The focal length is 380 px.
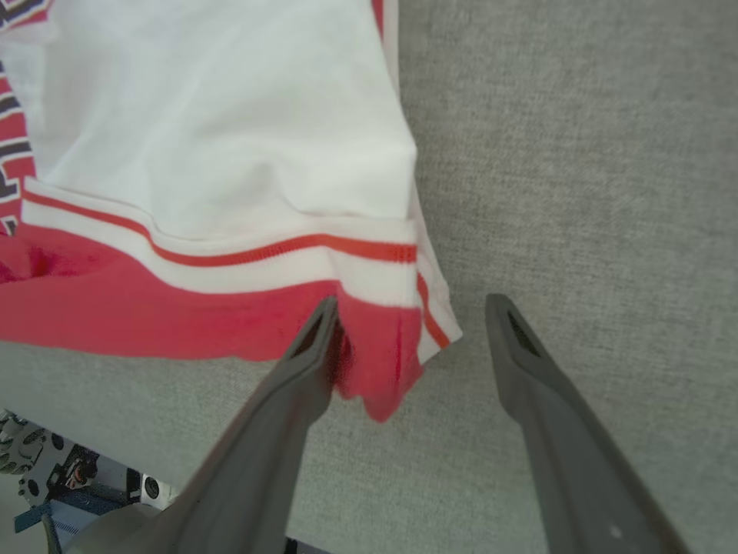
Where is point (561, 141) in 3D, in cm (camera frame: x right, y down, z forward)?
(5.0, -3.5, 9.4)

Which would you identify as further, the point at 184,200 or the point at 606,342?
the point at 184,200

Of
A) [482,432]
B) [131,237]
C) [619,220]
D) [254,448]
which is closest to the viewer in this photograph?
[254,448]

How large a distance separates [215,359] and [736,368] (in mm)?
162

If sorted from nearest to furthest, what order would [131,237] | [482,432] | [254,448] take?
1. [254,448]
2. [482,432]
3. [131,237]

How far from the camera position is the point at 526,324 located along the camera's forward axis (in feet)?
0.29

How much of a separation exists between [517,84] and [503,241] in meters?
0.04

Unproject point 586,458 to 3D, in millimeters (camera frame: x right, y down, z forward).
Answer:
(38, 31, 62)

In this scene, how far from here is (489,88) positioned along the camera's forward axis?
98mm

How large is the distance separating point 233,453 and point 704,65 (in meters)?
0.13

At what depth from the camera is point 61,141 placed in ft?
0.47

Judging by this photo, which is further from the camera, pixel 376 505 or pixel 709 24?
pixel 376 505

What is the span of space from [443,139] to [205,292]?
0.09m

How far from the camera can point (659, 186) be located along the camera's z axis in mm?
87

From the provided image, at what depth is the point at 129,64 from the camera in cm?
12.9

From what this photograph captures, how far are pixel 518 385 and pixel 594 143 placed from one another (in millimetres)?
63

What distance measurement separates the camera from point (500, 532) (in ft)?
0.38

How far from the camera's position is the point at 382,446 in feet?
0.41

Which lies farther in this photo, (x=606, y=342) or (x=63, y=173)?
(x=63, y=173)

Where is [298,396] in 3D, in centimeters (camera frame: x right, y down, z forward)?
(-1.4, 2.4, 7.7)

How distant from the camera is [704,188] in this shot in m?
0.08

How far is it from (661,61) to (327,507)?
0.547 ft

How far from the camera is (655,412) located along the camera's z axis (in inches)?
3.68
